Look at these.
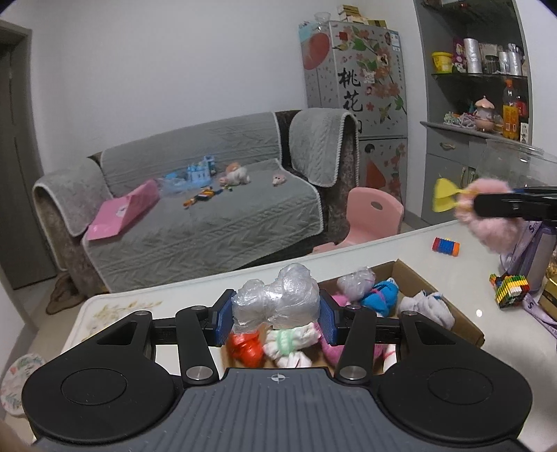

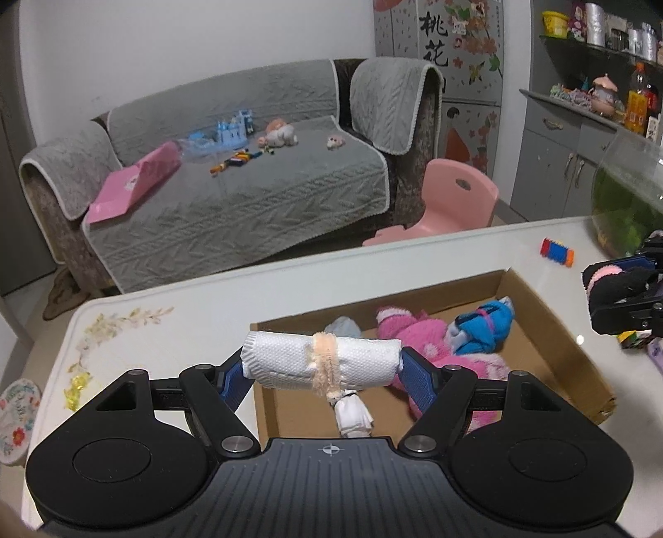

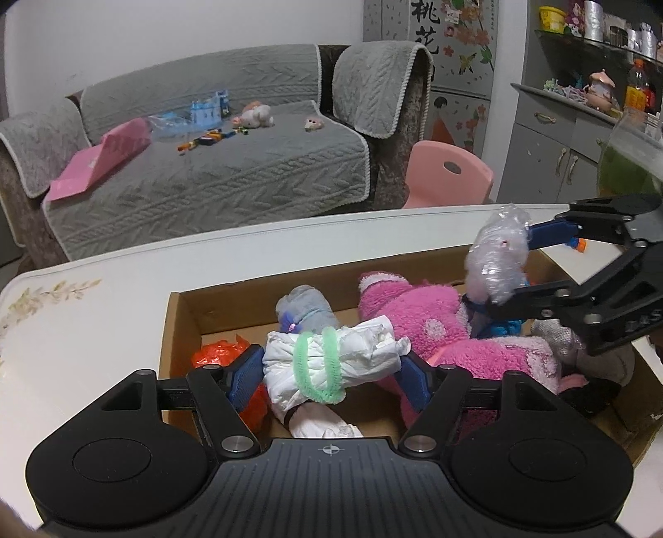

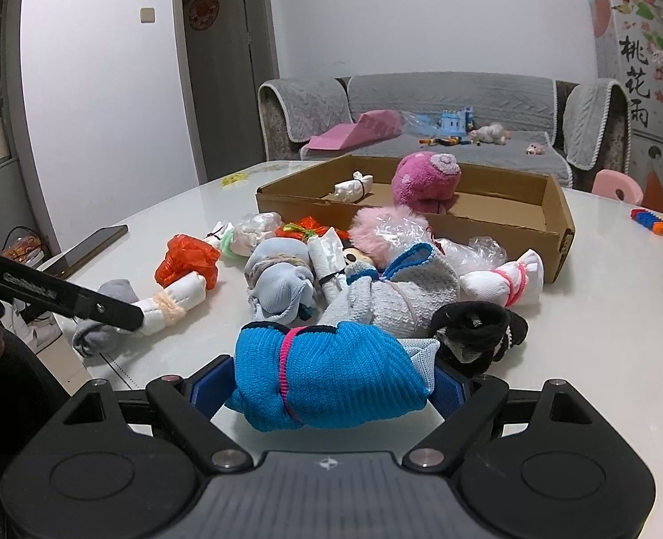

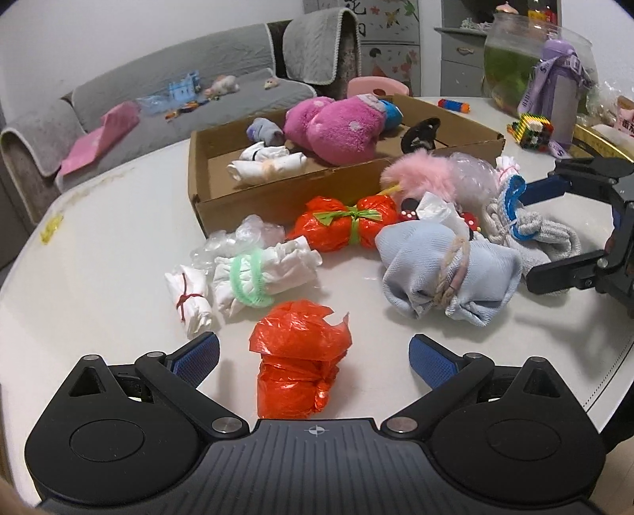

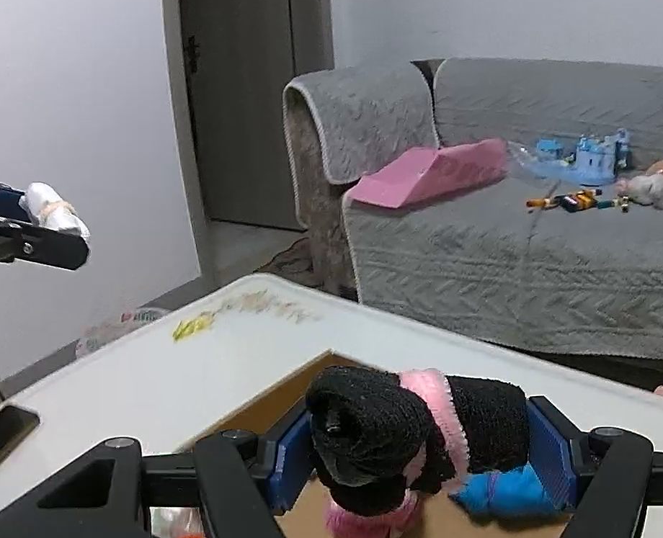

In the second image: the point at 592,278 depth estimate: 15.8 cm
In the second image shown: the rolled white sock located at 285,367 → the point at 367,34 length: 175.2 cm
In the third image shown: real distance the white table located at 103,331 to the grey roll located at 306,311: 19.9 cm
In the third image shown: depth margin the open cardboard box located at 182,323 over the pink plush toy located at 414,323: 2.7 cm
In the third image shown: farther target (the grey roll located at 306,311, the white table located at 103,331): the white table
